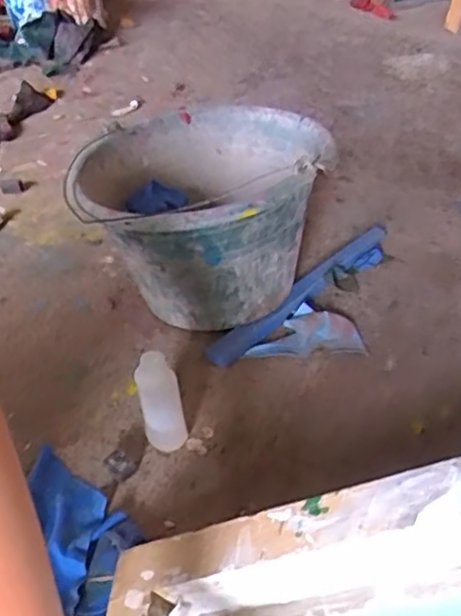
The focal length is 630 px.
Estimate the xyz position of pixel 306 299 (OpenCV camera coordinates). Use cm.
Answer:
(8.0, -0.9, 66.2)

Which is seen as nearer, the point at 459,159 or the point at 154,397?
the point at 154,397

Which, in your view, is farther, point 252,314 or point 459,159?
point 459,159

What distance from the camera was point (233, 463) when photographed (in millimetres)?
531

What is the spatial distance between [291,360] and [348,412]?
7.5 centimetres

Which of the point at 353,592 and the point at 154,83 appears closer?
the point at 353,592

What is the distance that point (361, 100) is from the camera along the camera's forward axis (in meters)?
1.080

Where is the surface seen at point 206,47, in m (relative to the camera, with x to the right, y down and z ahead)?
(-0.049, -0.540, 1.324)

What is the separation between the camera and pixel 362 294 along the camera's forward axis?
2.243ft

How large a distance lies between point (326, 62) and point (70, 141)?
1.646 feet

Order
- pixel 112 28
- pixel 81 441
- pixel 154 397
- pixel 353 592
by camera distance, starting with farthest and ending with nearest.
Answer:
pixel 112 28 > pixel 81 441 > pixel 154 397 > pixel 353 592

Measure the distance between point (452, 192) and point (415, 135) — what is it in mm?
166

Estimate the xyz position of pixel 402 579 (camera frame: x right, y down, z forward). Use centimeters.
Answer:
(9.6, 15.2, 34.8)

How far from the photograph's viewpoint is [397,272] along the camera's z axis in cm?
71.2

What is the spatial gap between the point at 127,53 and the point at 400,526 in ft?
3.768

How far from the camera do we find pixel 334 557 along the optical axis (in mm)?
355

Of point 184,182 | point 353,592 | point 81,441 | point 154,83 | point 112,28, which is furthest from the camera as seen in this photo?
point 112,28

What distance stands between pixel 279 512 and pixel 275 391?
21.0 centimetres

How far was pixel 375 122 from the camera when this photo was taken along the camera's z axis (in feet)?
3.271

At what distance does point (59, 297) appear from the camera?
70.8 cm

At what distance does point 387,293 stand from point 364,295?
0.025 metres

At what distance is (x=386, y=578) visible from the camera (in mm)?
352

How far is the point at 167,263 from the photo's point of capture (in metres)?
0.565
